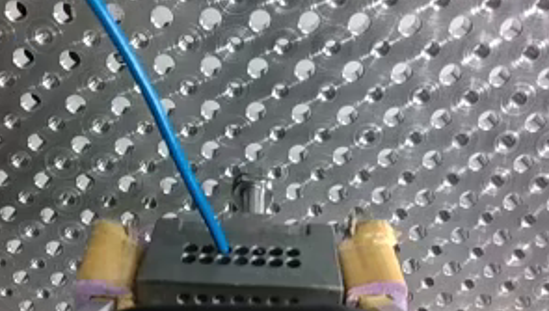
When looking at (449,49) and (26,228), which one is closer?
(449,49)

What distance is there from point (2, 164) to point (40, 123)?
30 mm

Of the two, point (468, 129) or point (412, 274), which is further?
point (412, 274)

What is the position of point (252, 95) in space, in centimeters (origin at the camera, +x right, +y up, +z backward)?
(-1.0, 2.6, -24.1)

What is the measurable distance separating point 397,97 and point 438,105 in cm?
1.8

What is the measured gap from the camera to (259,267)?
118mm

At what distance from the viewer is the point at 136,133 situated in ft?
0.814

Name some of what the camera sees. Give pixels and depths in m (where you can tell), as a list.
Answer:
- short metal post [254,194]: 0.256 m
- grey connector block [239,257]: 0.122 m
- blue cable [146,90]

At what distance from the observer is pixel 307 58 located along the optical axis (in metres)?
0.234

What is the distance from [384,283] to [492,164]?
0.530ft

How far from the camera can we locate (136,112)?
243 millimetres

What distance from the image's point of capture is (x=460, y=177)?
0.261 metres

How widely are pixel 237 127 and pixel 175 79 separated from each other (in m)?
0.035

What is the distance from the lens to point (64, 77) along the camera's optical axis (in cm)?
23.5

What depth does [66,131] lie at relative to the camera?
24.7 centimetres

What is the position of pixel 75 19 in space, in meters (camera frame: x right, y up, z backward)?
(-0.081, 0.055, -0.225)

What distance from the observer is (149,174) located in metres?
0.258

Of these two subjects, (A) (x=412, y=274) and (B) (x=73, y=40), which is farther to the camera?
(A) (x=412, y=274)
